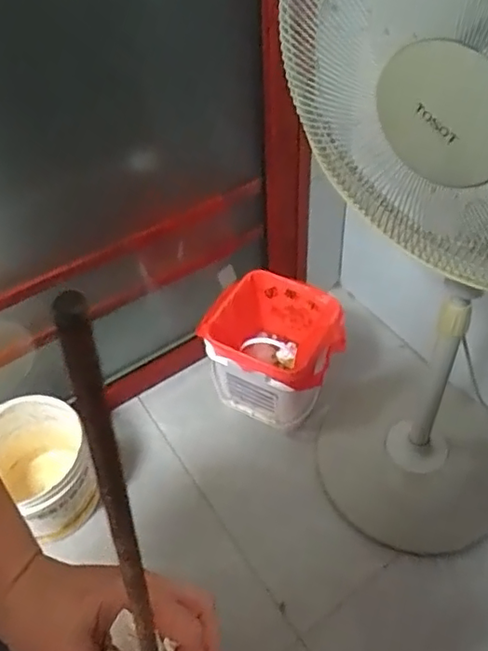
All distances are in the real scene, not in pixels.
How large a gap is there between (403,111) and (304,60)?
13.7 cm

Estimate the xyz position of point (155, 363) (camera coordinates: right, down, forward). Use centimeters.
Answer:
(-19.0, 8.1, 129.9)

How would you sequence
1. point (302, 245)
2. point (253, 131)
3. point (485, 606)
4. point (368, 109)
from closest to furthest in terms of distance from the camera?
point (368, 109) < point (485, 606) < point (253, 131) < point (302, 245)

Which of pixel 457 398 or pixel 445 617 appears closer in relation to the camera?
pixel 445 617

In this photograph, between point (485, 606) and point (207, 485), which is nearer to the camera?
point (485, 606)

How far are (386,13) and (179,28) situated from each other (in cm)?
93.9

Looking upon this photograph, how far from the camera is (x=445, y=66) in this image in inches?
16.78

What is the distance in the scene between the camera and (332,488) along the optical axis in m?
1.150

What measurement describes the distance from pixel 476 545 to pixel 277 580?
36.3 cm

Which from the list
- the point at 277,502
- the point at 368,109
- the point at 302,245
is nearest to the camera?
the point at 368,109

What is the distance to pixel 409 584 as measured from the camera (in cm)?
105.7

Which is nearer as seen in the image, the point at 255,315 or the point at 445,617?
the point at 445,617

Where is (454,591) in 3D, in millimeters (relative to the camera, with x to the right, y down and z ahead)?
(365, 460, 1039)

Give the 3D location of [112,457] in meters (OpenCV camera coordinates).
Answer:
(-0.038, 0.038, 0.175)

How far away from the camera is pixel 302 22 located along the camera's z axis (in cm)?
53.2

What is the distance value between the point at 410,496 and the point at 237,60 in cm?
94.5

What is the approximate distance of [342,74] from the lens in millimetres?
516

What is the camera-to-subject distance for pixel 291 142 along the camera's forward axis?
1.230 meters

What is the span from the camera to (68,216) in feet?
5.553

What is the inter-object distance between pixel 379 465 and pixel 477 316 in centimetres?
34.1

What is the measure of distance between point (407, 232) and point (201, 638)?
0.460 meters

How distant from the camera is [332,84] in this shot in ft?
1.775

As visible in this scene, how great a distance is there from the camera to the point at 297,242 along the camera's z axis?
1499 mm
